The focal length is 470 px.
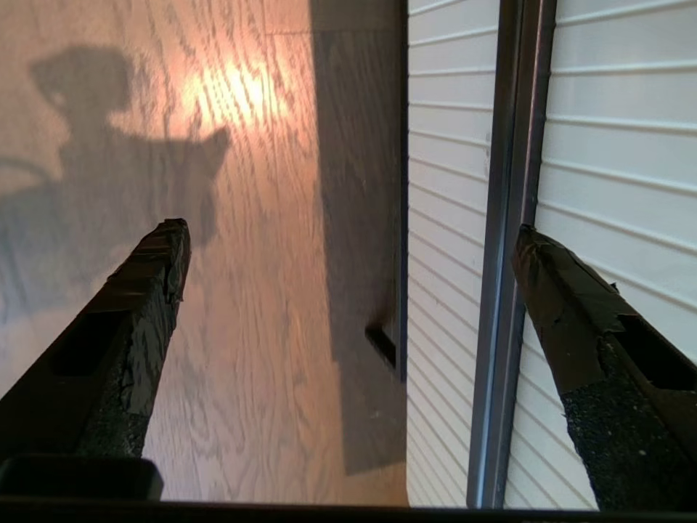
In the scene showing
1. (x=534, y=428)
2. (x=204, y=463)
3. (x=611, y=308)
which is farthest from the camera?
(x=204, y=463)

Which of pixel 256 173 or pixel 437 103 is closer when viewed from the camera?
pixel 437 103

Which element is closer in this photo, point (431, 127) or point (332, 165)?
point (431, 127)

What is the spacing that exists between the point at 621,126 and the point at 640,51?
0.093 feet

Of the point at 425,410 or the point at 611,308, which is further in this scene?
the point at 425,410

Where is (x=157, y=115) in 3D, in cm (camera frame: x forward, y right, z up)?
(42.3, -17.8, 13.6)

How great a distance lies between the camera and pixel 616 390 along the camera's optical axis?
0.288ft

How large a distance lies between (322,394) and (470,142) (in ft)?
1.280

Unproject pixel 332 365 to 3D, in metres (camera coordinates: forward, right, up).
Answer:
(0.575, -0.021, -0.126)

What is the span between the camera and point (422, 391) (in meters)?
0.437

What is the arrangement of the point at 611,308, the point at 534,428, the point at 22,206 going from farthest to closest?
the point at 22,206 > the point at 534,428 > the point at 611,308

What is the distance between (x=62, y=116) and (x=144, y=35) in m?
0.103

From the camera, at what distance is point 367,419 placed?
62.1cm

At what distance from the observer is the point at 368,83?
0.480m

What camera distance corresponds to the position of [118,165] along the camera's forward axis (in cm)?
42.4

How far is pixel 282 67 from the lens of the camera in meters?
0.446

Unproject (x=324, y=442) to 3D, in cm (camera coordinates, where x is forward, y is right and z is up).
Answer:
(61.0, -3.3, -23.5)

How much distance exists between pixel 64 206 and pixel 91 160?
0.051 meters

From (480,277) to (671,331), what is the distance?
121 mm

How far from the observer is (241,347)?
0.526 meters

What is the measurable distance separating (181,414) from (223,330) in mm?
115

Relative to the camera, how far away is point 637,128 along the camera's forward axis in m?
0.198

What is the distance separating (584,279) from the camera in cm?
11.0
